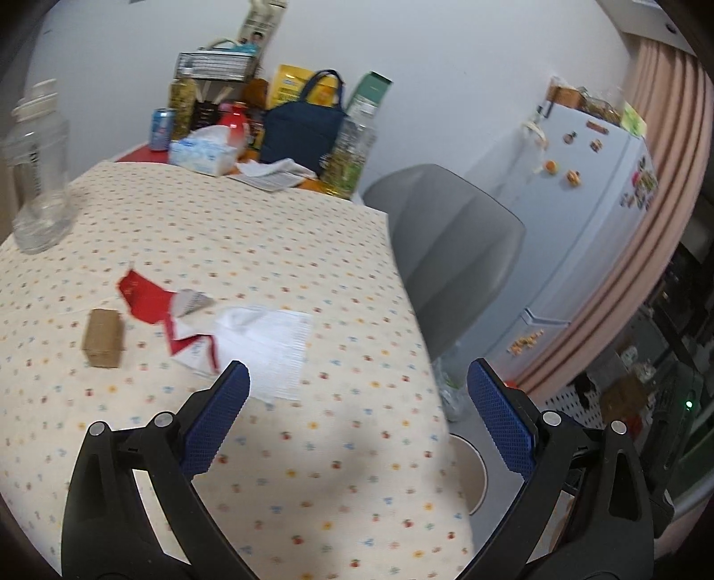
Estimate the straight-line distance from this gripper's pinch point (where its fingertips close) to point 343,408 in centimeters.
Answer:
12.6

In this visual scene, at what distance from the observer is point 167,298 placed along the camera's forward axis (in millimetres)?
234

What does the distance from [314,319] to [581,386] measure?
2.66m

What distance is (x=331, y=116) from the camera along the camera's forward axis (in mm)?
576

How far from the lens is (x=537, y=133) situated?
2.740ft

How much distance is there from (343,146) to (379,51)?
546mm

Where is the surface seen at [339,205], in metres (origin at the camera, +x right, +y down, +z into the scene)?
(-0.037, -0.171, 0.565)

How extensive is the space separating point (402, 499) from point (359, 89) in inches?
39.74

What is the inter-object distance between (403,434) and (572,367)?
4.383 ft

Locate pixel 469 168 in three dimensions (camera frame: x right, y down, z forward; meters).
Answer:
(0.496, -0.514, 1.057)

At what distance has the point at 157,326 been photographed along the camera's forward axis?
21.0cm

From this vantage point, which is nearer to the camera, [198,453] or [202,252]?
[198,453]

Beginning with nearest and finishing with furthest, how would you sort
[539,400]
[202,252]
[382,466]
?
[382,466] → [202,252] → [539,400]

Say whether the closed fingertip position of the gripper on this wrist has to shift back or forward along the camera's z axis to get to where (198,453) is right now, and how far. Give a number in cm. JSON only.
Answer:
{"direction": "back", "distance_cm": 6.9}

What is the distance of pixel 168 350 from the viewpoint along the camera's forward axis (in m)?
0.20

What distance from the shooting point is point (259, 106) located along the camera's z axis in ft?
2.36

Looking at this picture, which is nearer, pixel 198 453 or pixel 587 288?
pixel 198 453

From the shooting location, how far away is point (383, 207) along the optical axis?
2.501ft

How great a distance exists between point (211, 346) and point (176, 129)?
70.9cm

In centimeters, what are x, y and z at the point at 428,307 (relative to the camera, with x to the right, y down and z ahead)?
(18.6, 5.6, 69.3)

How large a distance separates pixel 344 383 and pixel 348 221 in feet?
1.16

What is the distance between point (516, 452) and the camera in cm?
6.2

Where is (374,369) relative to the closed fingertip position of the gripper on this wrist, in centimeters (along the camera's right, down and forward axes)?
(1.8, 5.3, 14.7)

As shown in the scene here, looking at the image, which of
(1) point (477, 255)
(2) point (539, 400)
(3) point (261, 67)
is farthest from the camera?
(2) point (539, 400)

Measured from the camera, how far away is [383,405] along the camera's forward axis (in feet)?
0.81

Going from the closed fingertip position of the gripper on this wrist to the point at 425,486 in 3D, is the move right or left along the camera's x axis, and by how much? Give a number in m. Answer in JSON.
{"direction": "right", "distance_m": 0.061}
